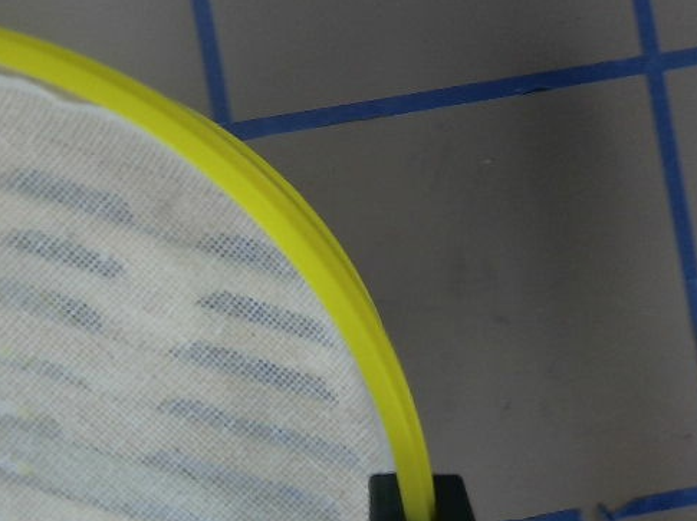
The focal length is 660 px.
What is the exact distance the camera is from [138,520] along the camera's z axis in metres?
0.17

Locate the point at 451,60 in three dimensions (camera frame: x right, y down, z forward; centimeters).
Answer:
(5.6, -10.8, 35.9)

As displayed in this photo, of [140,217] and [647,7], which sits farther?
[647,7]

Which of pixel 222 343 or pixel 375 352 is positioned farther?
pixel 222 343

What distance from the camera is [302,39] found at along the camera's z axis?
36.0 centimetres

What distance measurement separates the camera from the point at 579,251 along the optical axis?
0.36 metres

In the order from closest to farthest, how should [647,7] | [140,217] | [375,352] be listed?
[375,352] → [140,217] → [647,7]

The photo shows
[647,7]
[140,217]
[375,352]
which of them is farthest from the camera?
[647,7]

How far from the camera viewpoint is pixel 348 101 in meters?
0.36

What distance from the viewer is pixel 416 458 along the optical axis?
136 mm

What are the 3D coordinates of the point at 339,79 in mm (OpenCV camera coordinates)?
(-5, -98, 360)

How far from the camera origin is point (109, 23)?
1.185 feet

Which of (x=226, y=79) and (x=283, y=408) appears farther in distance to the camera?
(x=226, y=79)

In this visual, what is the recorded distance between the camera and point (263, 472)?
16.4 centimetres

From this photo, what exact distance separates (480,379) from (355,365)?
21.8 centimetres

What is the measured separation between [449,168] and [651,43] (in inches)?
5.10

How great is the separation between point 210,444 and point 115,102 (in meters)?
0.08

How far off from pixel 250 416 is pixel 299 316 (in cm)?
2.8

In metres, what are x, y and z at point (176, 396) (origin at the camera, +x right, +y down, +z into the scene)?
(-0.042, 0.034, 0.164)

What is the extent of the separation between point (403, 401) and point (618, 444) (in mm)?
269

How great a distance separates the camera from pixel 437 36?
359mm

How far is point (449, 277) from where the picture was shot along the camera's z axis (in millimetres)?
360

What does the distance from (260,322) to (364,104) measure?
22.4 cm
